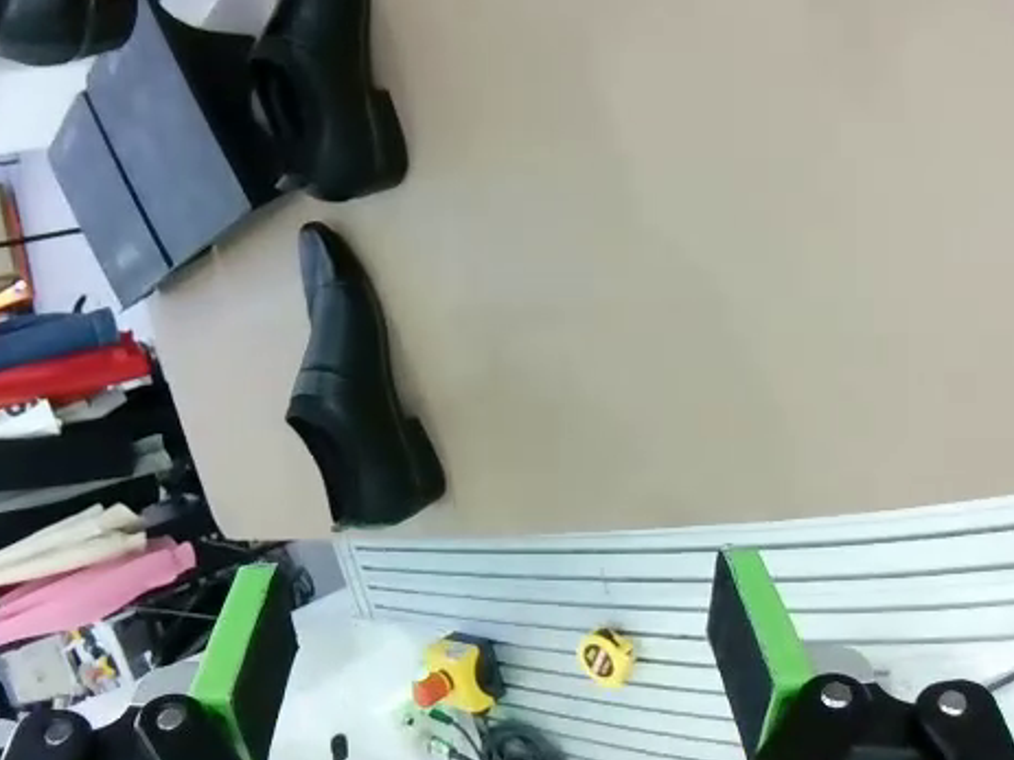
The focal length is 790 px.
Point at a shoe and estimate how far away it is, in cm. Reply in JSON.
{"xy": [373, 452], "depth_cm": 64.0}
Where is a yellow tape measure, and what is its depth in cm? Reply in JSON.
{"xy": [607, 655], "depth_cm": 75.3}
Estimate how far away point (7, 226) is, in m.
5.720
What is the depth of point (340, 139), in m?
0.563
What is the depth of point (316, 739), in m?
0.899
